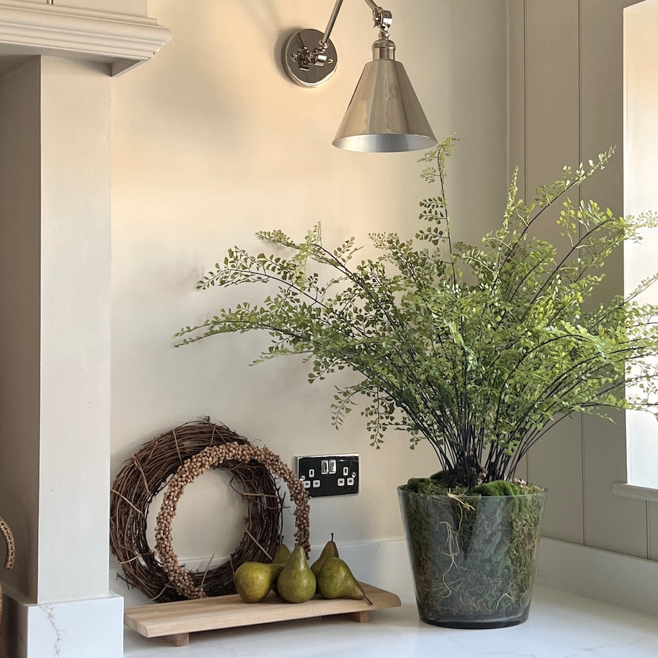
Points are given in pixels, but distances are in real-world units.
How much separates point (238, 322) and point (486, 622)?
2.14 feet

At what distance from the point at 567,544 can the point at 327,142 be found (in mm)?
947

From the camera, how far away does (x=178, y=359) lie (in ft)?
5.42

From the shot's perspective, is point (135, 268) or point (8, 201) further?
point (135, 268)

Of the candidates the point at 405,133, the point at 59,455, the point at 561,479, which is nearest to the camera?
the point at 59,455

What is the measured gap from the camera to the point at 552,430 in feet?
6.07

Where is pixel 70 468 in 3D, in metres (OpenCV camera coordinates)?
(-0.36, 0.19, 1.24)

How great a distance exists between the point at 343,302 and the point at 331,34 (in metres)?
0.58

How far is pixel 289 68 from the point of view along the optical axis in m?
1.76

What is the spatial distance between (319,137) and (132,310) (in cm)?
52

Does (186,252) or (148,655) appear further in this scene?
(186,252)

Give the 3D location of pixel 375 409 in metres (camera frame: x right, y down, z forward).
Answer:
(0.09, 0.15, 1.65)

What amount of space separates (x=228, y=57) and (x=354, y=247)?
0.45 m

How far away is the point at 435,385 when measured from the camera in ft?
4.84

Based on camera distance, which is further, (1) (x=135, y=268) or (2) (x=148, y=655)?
(1) (x=135, y=268)

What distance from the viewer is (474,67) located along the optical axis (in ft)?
6.49

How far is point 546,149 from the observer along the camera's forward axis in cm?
190

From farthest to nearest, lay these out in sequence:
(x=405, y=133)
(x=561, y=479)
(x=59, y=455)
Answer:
1. (x=561, y=479)
2. (x=405, y=133)
3. (x=59, y=455)

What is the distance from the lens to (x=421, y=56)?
1925mm

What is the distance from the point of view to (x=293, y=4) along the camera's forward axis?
1.78 metres

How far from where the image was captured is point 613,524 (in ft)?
5.54

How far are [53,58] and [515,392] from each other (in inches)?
34.4

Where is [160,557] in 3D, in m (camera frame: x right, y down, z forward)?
(-0.29, 0.39, 1.52)
